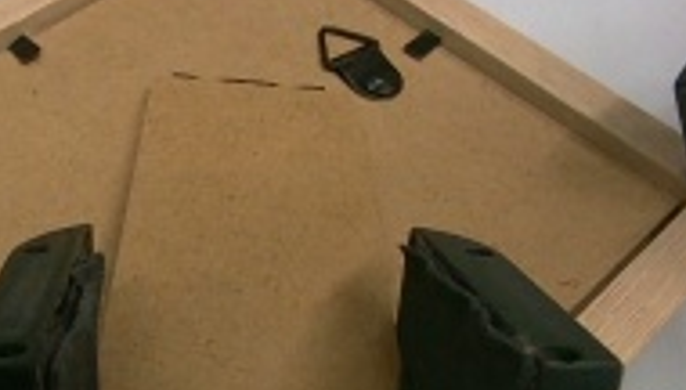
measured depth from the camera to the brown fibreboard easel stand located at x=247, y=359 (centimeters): 10
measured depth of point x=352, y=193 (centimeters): 12
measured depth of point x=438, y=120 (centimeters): 14
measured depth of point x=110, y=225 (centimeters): 12
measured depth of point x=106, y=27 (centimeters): 14
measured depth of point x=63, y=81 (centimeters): 13
